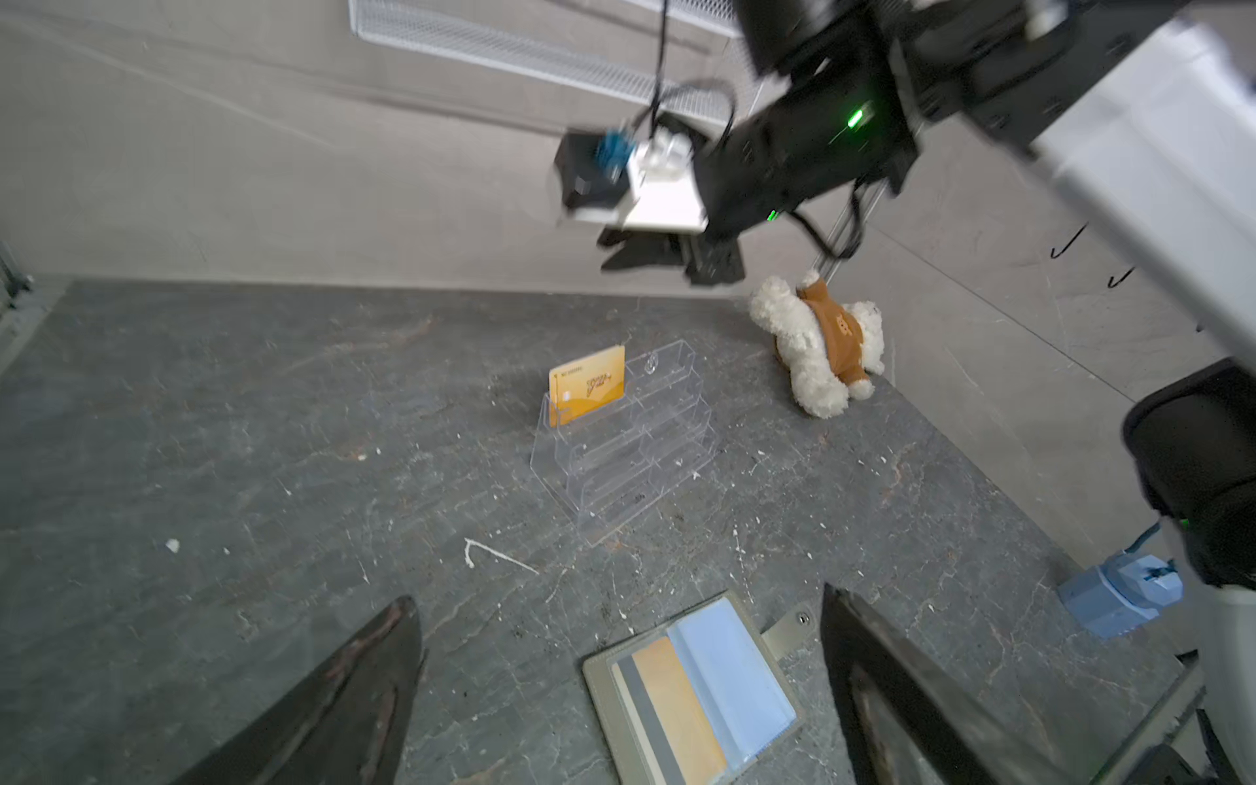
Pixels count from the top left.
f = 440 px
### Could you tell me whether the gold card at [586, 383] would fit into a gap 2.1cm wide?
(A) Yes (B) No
B

